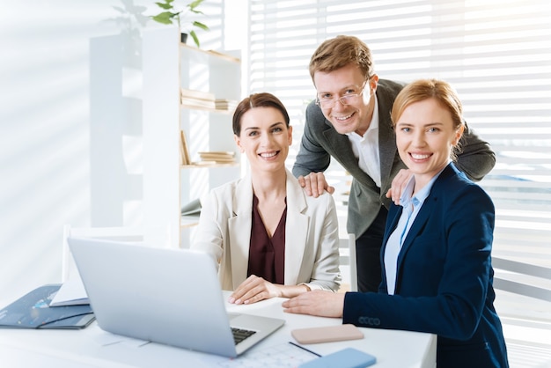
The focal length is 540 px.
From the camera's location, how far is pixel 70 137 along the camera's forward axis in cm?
309

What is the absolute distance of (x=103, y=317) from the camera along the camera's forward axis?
3.73 ft

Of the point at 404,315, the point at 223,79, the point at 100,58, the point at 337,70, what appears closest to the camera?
the point at 404,315

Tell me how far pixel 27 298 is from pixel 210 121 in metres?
2.82

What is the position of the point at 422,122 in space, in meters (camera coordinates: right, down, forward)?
(0.38, -0.16, 1.39)

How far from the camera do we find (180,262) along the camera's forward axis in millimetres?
959

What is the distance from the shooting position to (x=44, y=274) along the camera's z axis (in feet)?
9.74

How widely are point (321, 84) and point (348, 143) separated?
1.25ft

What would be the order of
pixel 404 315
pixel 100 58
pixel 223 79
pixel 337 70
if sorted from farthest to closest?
pixel 223 79 > pixel 100 58 > pixel 337 70 > pixel 404 315

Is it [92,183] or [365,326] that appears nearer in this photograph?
[365,326]

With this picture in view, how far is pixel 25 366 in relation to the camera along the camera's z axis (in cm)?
113

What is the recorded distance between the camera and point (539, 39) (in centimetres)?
337

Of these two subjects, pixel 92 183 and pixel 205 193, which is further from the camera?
pixel 205 193

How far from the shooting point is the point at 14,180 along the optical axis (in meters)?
2.76

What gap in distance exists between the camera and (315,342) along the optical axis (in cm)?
108

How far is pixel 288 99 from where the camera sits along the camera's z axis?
13.8ft

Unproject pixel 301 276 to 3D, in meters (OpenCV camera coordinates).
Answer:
(0.09, 0.31, 1.81)

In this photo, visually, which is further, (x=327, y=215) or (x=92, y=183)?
(x=92, y=183)

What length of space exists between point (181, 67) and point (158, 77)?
2.38 ft

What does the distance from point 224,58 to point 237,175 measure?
0.89 metres

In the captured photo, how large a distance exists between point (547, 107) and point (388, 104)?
190cm

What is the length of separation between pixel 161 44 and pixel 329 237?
2004mm

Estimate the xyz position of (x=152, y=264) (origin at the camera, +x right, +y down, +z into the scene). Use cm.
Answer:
(-23, 15, 99)
